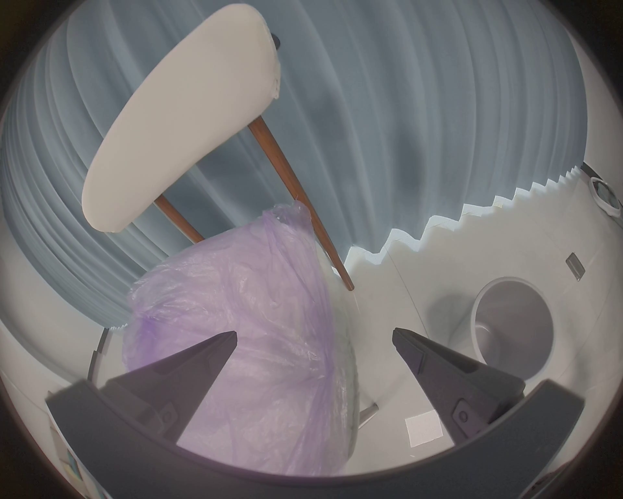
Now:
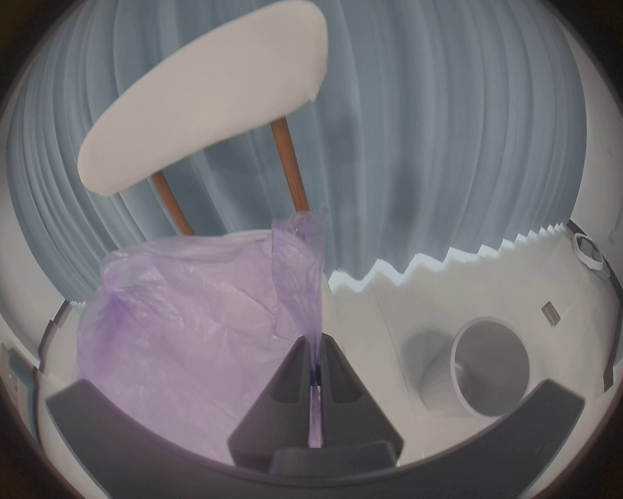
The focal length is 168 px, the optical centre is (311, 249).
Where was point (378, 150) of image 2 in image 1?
[368, 119]
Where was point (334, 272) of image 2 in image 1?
[350, 248]
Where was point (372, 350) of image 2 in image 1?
[397, 319]
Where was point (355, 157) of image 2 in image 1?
[345, 133]
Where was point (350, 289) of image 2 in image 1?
[368, 262]
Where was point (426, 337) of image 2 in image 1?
[450, 300]
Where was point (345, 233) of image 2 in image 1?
[352, 209]
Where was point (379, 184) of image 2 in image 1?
[378, 153]
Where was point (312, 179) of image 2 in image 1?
[308, 163]
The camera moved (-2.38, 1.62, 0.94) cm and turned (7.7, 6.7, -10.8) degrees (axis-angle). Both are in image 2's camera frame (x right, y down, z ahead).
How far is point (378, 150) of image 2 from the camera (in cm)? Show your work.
Same point in image 1: (368, 119)
Lens distortion: too large to triangulate
Estimated depth ≈ 39.5 cm
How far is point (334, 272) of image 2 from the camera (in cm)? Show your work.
Same point in image 1: (350, 248)
Lens distortion: small
With the camera's turn undone = (350, 248) rotated by (-7.7, -6.7, 10.8) degrees = (328, 276)
Parallax in x = 328 − 334 = -6 px, too small to triangulate
Estimated depth ≈ 68.0 cm
